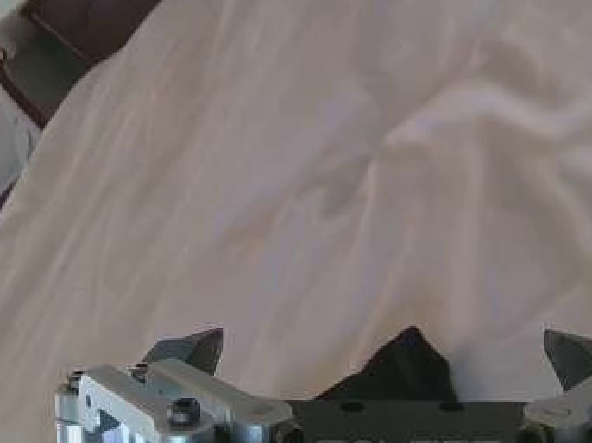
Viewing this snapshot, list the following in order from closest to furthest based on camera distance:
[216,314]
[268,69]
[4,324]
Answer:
[216,314], [268,69], [4,324]

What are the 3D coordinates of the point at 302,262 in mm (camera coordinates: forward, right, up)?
(375, 5, -22)

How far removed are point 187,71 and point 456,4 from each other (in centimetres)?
49.2

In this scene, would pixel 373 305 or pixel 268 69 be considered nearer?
pixel 373 305

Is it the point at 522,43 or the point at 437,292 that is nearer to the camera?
the point at 437,292

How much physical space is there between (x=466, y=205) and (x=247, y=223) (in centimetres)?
18.3

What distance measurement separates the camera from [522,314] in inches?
9.65

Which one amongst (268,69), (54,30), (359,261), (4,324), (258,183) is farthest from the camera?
(54,30)

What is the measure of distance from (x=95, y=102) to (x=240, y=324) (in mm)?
1044

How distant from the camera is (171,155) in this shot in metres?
0.662

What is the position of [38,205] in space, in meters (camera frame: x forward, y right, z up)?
(1.087, -0.398, 0.026)

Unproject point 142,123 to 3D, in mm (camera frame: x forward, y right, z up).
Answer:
(832, -184, 120)

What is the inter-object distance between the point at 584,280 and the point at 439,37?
24.7 centimetres

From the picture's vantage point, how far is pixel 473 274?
27.6 centimetres

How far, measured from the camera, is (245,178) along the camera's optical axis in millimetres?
497

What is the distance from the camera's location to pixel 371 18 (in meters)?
0.527

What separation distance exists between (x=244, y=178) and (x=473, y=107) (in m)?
0.201

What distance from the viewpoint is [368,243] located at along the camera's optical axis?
1.130ft

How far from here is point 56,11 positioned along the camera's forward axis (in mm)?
3006

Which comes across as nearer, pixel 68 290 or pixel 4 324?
pixel 68 290

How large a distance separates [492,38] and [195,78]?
0.502m

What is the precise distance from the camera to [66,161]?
3.918 ft

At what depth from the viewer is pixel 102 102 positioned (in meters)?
1.261
